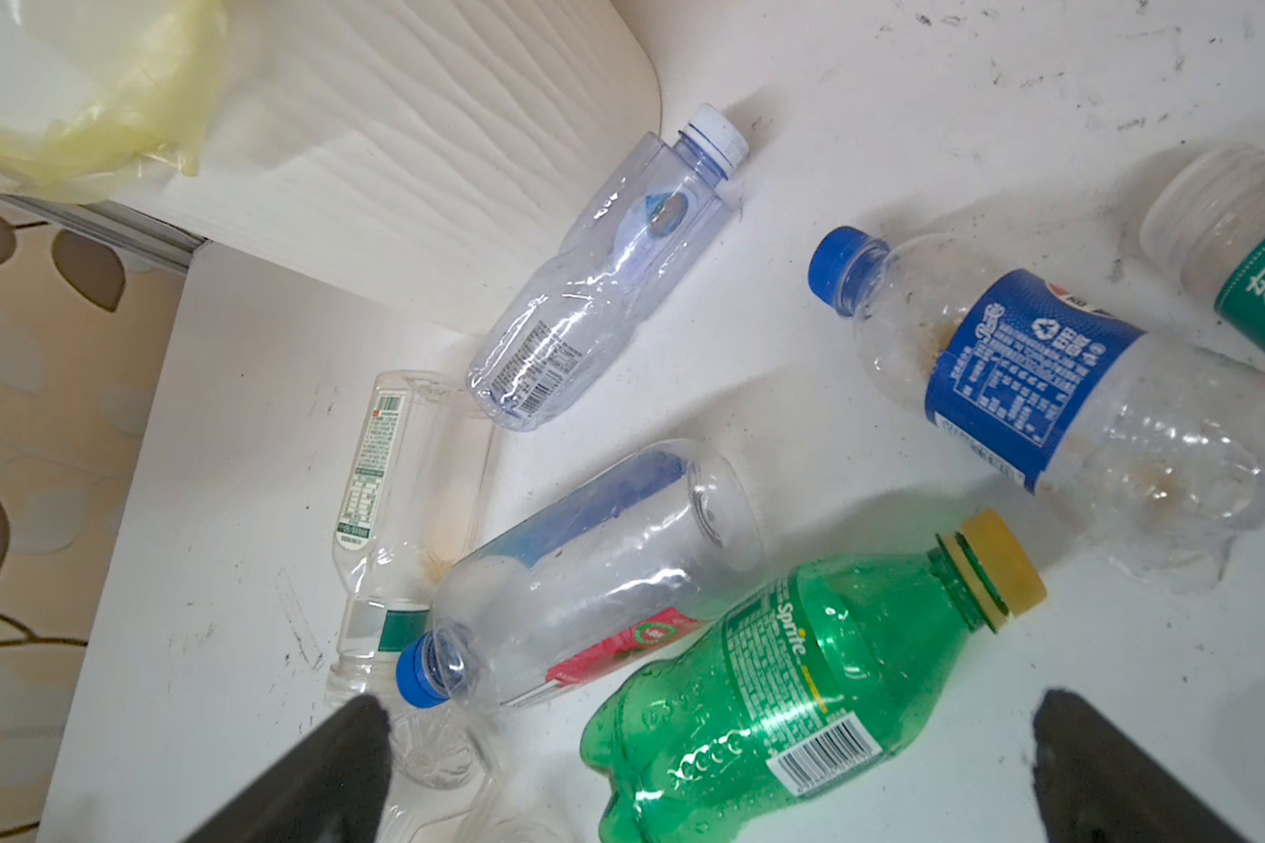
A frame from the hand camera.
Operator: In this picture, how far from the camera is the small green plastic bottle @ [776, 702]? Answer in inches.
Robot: 7.8 in
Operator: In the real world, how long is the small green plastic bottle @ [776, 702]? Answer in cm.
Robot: 15.6 cm
